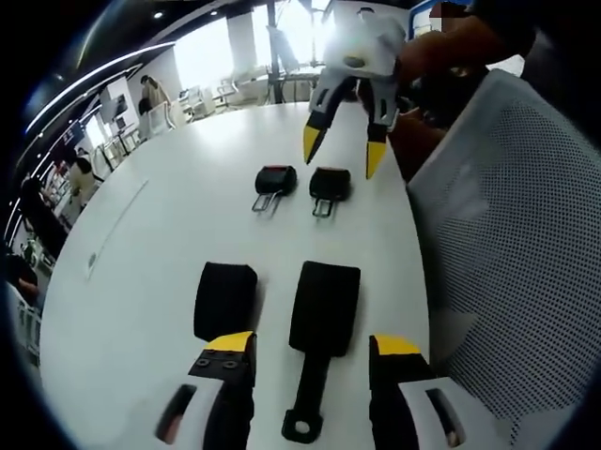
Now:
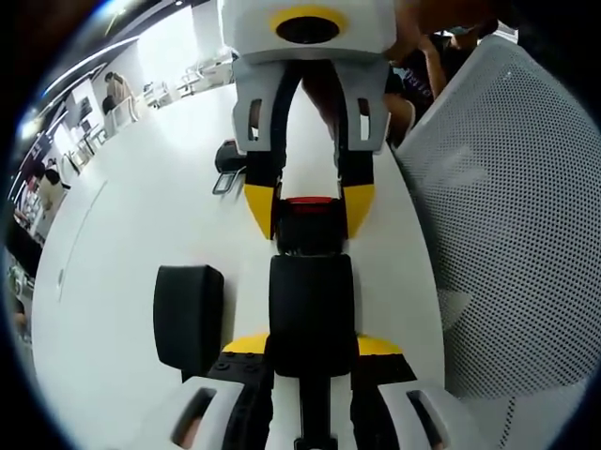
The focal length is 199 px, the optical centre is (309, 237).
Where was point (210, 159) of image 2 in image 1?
[250, 179]
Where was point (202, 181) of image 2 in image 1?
[241, 195]
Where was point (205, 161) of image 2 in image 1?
[244, 178]
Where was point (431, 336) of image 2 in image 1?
[423, 342]
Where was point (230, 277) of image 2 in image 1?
[262, 281]
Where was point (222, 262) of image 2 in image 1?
[256, 267]
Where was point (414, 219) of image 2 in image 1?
[419, 244]
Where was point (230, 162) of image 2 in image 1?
[268, 186]
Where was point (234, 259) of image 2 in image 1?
[267, 265]
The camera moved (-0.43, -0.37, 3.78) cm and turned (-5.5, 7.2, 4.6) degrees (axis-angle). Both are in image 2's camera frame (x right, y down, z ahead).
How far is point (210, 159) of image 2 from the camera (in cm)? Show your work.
Same point in image 1: (250, 179)
Lens distortion: too large to triangulate
Depth by eye ≈ 20.9 cm
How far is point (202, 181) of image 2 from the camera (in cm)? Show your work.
Same point in image 1: (241, 195)
Lens distortion: too large to triangulate
Depth by eye ≈ 18.9 cm
